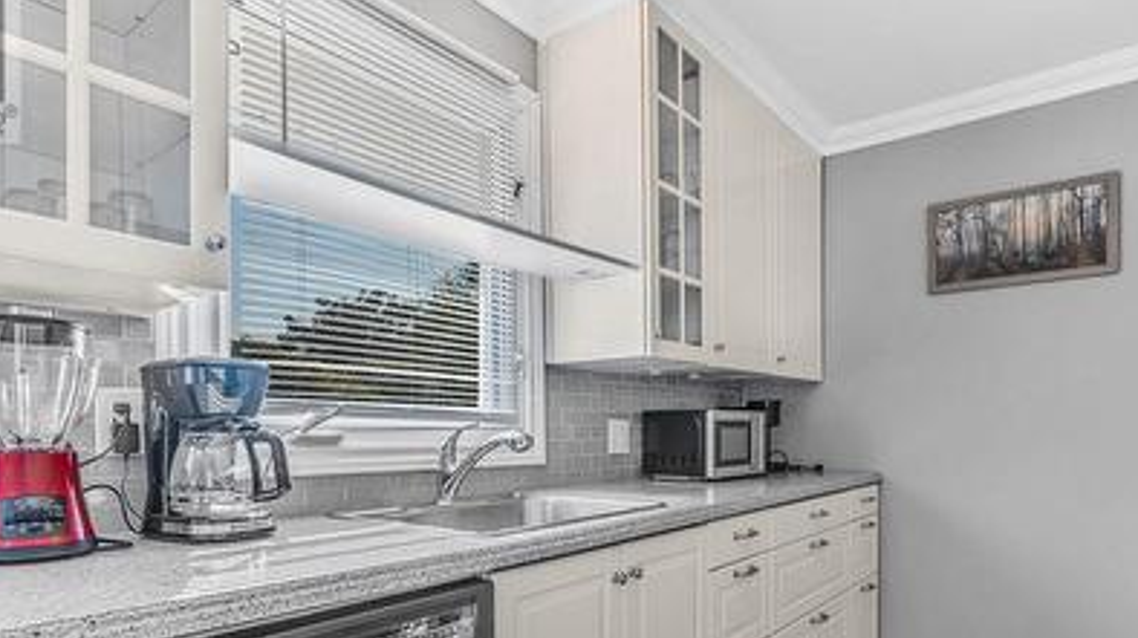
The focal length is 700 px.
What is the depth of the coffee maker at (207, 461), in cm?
124.2
